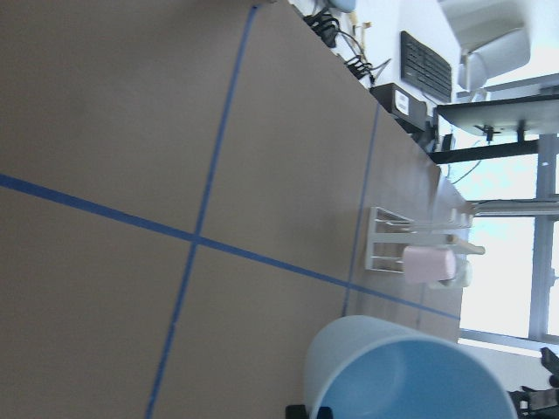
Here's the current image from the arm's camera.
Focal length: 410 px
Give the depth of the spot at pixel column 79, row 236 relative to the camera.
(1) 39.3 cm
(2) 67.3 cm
(1)
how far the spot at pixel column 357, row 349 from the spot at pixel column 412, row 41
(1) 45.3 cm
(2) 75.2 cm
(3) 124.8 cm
(3)
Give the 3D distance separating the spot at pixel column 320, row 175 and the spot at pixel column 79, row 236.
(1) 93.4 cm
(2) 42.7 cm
(2)
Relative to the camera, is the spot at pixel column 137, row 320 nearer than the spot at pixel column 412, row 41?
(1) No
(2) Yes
(2)
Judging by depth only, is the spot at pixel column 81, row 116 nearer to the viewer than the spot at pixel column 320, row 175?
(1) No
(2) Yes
(2)
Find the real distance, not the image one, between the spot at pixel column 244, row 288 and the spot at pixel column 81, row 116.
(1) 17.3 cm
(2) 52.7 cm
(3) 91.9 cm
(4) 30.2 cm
(4)
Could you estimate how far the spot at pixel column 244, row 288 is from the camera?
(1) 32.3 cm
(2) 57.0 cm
(2)
